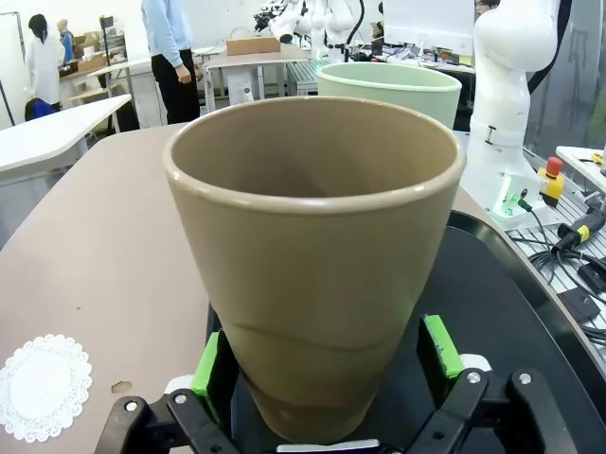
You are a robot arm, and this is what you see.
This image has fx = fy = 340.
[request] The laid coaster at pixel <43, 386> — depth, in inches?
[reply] The camera is 7.0 in from the laid coaster at pixel <43, 386>.
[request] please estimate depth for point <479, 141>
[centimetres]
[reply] Its depth is about 55.7 cm.
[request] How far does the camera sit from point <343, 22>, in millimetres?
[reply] Its depth is about 1656 mm.
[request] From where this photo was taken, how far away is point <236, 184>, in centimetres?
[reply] 12.4 cm or so.
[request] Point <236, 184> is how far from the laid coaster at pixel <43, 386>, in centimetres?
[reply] Somewhere around 21.6 cm.
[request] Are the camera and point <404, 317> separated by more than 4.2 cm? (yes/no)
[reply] Yes
